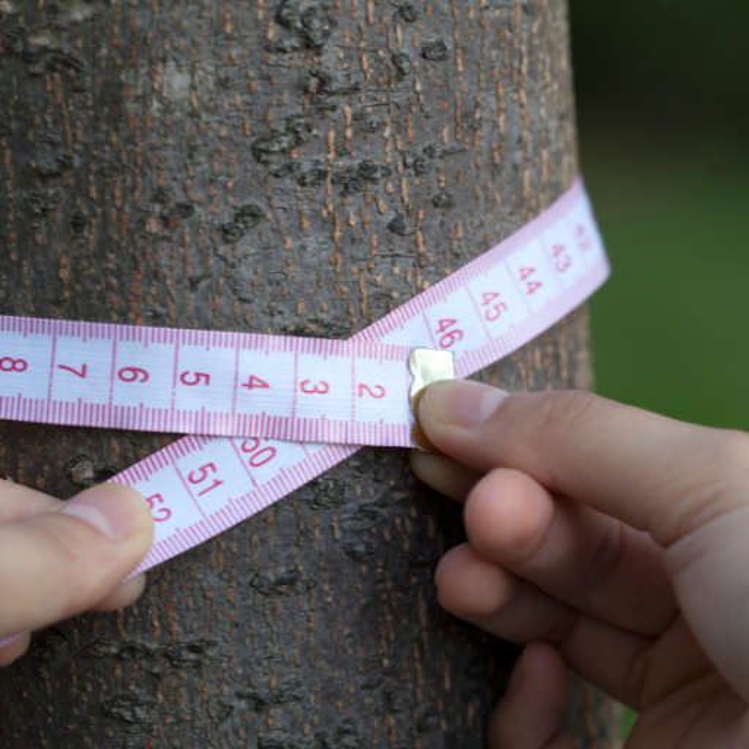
How long is the metal tape clip @ (424, 376), measured along its longest visible side in m?
0.017 m
Please tell me the depth of the metal tape clip @ (424, 376) as seen from the camera. (in m)
0.182 m
